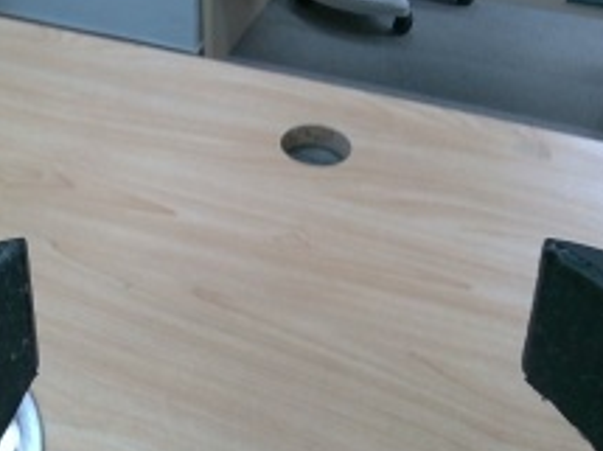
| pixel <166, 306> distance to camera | 12 inches. |
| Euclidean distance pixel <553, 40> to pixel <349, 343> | 74 inches. |
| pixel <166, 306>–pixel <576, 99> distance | 64 inches. |
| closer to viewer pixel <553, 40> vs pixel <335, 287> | Pixel <335, 287>. |
